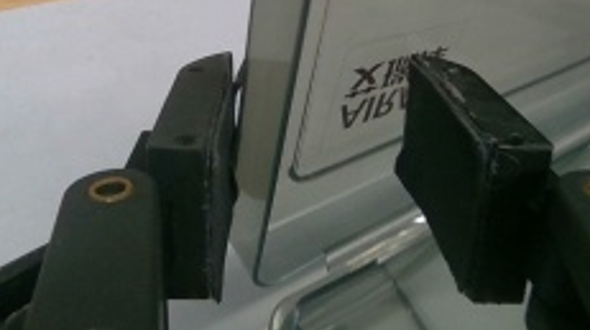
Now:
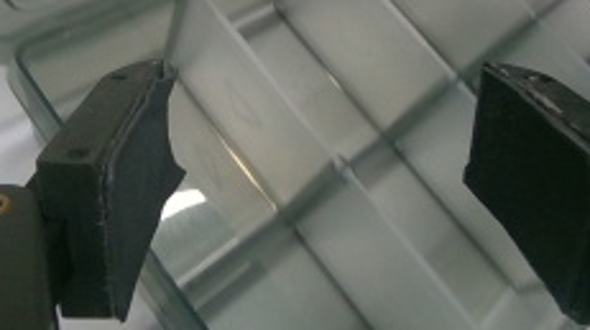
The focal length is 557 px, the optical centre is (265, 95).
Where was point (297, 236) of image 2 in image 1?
out of view
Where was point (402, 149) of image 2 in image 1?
out of view
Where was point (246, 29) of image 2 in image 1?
hidden
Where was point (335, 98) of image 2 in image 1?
out of view
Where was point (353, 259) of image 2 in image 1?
out of view
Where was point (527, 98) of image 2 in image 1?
on the gripper
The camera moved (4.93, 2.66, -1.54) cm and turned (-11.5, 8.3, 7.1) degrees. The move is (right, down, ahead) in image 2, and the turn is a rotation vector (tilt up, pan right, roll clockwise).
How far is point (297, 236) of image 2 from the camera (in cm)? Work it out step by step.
Same point in image 1: out of view, so can't triangulate
Depth ≈ 16.4 cm
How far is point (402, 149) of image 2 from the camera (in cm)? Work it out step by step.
Same point in image 1: out of view, so can't triangulate
Depth ≈ 18.6 cm
